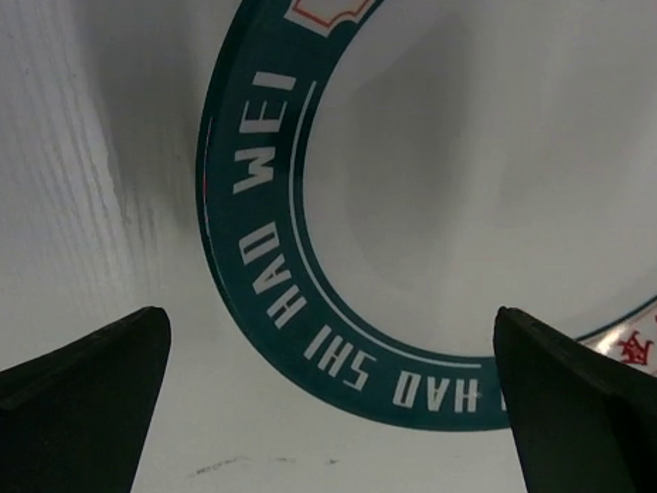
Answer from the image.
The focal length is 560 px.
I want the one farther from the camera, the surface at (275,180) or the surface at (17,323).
surface at (17,323)
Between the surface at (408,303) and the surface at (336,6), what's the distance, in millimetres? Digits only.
96
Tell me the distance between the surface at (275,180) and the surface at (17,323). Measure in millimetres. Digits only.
96
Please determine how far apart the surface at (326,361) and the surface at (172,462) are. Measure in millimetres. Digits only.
85
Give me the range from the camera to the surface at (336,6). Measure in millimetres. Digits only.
124
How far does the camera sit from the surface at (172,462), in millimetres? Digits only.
216
